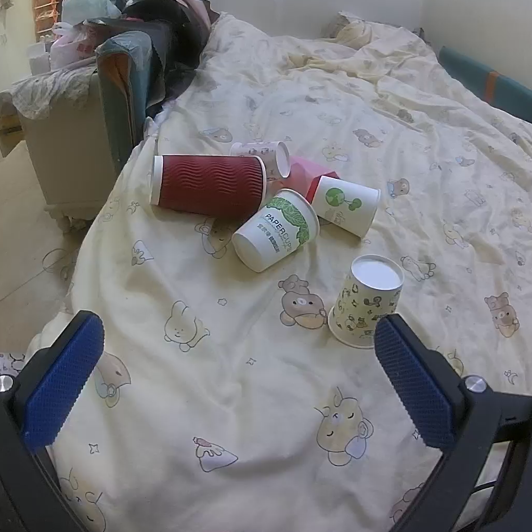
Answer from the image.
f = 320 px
**Is the width of the red ribbed cup at (220, 186) over 10 cm? (yes/no)**
no

**If the robot picked up the red ribbed cup at (220, 186), would it need to carry it left or right to reach the patterned paper cup at (373, 285)?**
right

**Which is it in the photo: is the patterned paper cup at (373, 285) up or down from the red ribbed cup at (220, 186)?**
down

